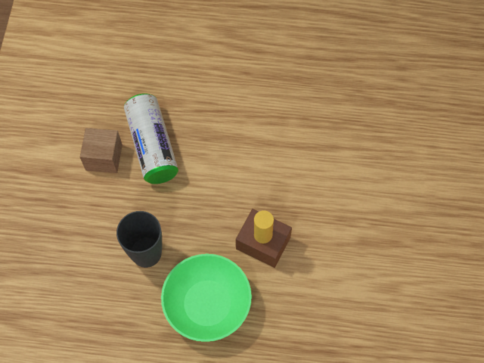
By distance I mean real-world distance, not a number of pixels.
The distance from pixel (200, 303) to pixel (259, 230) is 15 cm.
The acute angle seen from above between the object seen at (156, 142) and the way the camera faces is 16°.
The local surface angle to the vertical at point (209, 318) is 90°.
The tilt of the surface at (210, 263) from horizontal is 57°.
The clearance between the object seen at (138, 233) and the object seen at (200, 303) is 3 cm.
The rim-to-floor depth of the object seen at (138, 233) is 8 cm.
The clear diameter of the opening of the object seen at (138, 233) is 6 cm.
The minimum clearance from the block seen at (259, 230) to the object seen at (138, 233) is 10 cm.
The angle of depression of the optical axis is 66°.
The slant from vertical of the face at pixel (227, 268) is 32°.
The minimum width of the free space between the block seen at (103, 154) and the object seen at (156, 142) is 2 cm.
